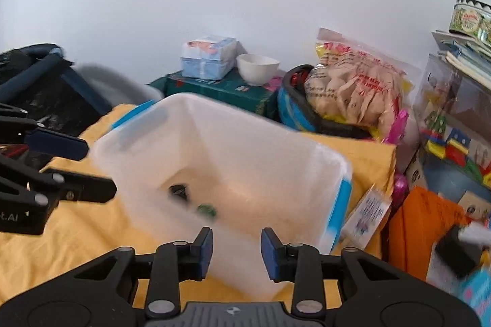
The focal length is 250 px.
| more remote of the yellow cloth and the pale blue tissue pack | The pale blue tissue pack. |
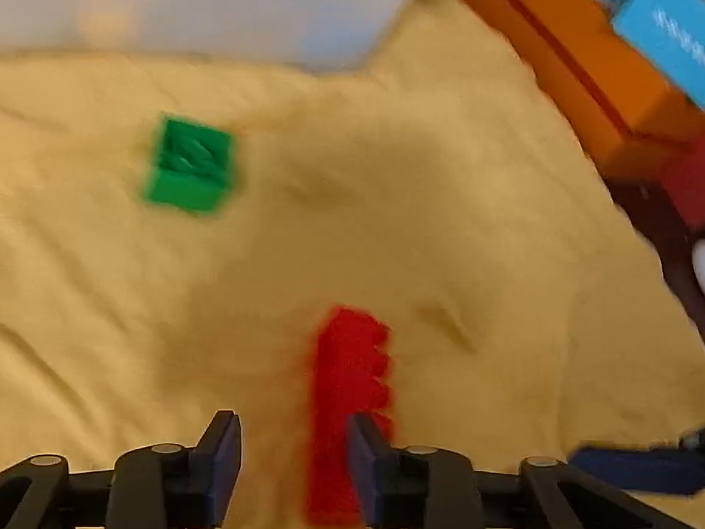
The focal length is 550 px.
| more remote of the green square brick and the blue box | The blue box. |
